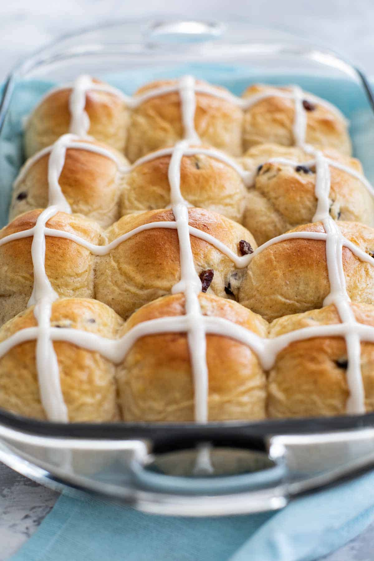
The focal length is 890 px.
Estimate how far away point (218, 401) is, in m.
0.36
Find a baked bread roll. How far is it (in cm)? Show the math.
Pixel: (161, 258)
Opposite edges: (95, 275), (253, 239)
Apparent size = sqrt((253 - 95)^2 + (275 - 239)^2) = 162 px
Actual size: about 7.5 cm
Distance from the camera = focal length * actual size / apparent size = 890 * 7.5 / 162 = 41.2 cm
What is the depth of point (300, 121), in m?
0.51
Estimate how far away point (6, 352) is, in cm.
37.8
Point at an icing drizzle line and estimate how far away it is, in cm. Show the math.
Pixel: (185, 96)
Opposite edges: (41, 98), (342, 114)
Apparent size = sqrt((342 - 41)^2 + (114 - 98)^2) = 301 px
Actual size: about 17.4 cm
Distance from the camera = focal length * actual size / apparent size = 890 * 17.4 / 301 = 51.4 cm
